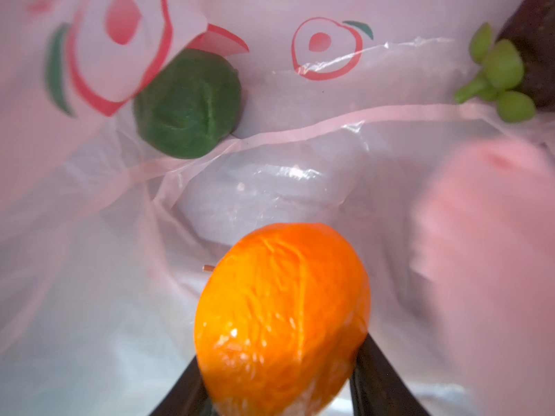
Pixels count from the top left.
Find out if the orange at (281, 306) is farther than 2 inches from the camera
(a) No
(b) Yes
(b)
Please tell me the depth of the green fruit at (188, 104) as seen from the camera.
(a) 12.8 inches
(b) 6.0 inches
(b)
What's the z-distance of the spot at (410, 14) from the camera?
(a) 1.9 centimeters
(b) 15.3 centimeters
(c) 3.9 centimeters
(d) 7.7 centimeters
(b)
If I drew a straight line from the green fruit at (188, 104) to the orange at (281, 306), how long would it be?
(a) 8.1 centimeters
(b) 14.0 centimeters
(b)
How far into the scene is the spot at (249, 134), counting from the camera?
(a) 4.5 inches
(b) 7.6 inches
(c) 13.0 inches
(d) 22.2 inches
(b)
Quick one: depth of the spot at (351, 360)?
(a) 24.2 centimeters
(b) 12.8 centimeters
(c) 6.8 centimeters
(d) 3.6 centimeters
(c)
